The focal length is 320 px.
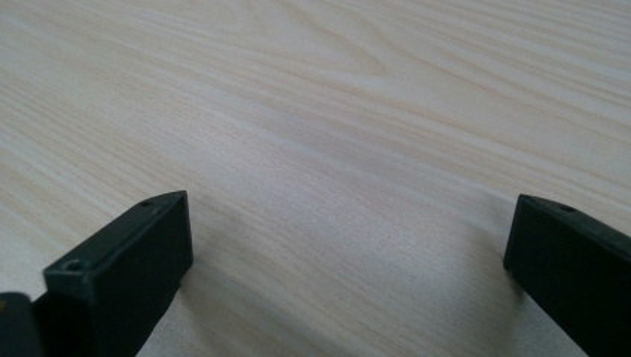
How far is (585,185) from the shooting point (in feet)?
0.36

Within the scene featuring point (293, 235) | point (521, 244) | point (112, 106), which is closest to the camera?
point (521, 244)

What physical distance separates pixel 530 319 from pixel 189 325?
0.315 feet

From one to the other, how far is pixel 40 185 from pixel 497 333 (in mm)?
150

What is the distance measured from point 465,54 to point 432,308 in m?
0.10

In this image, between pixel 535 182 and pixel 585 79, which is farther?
pixel 585 79

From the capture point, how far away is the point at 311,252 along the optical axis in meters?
0.10

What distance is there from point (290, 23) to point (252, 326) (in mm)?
124

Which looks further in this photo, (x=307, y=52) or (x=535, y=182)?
(x=307, y=52)

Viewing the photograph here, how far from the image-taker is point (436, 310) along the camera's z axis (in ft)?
0.30

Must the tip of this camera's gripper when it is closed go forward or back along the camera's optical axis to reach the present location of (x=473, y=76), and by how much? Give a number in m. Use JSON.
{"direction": "forward", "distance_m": 0.018}

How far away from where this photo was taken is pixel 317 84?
0.13 meters

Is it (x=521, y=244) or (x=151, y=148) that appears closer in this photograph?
(x=521, y=244)

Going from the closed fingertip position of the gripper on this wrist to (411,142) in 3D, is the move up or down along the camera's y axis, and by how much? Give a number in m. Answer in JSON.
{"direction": "up", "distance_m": 0.020}

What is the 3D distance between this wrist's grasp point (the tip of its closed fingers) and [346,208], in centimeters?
0.8

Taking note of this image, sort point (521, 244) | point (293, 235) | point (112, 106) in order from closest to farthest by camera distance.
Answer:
point (521, 244) < point (293, 235) < point (112, 106)

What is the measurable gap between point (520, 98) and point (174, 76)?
0.451ft

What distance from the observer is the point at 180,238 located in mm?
78

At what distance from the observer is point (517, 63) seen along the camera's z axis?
0.441ft

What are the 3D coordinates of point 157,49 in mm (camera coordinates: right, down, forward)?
(-67, -55, 137)

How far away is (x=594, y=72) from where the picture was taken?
0.13 metres

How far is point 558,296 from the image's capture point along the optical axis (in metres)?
0.07

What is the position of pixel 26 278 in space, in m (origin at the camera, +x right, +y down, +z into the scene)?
(-0.085, 0.030, 0.095)

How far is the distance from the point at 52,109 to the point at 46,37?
42mm

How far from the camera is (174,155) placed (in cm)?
11.4

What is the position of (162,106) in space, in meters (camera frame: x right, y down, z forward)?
(-0.058, -0.027, 0.123)

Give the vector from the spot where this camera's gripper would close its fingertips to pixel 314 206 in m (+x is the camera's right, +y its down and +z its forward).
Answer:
(-0.009, 0.003, -0.007)
